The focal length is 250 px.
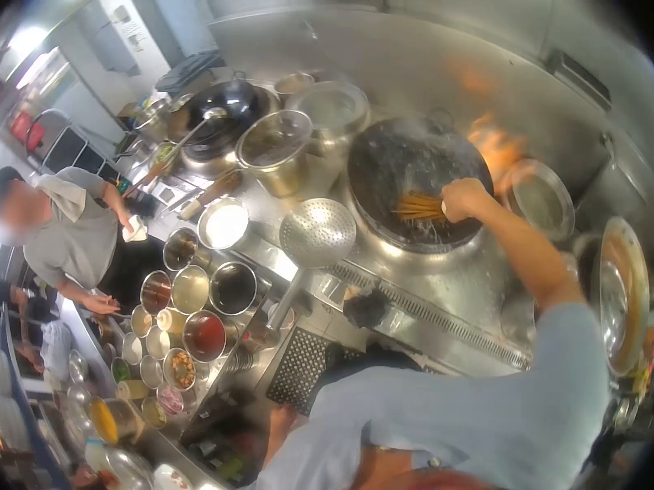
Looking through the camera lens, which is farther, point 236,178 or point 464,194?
point 236,178

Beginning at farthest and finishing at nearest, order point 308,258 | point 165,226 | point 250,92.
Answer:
point 165,226
point 250,92
point 308,258

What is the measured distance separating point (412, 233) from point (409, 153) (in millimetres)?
292

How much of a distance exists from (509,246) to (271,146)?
66.7 centimetres

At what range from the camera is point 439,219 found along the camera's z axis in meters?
0.578

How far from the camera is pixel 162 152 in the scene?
99.4 cm

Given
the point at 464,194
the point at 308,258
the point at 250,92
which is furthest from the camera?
the point at 250,92

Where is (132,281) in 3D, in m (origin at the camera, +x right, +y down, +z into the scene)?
(-0.867, 0.163, 0.869)

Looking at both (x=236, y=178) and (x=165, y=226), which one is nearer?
(x=236, y=178)

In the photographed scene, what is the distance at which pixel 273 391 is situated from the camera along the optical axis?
4.091 ft

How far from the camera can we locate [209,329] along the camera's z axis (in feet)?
2.179

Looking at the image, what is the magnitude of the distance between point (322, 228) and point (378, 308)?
12.40 inches

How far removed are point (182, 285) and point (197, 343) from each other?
0.194 m

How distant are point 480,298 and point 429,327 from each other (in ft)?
0.673

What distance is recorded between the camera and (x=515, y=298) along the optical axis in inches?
25.67

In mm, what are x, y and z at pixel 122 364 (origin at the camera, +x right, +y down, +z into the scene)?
(-740, 442, 606)

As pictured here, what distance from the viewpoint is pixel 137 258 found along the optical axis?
847 millimetres

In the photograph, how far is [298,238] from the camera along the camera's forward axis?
80.7cm

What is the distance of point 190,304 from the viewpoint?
72.2 centimetres

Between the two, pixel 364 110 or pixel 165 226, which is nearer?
pixel 364 110

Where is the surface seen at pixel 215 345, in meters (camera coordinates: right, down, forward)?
(-0.339, 0.309, 0.669)

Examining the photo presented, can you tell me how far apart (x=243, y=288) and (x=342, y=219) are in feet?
1.265

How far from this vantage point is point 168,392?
1.960 ft
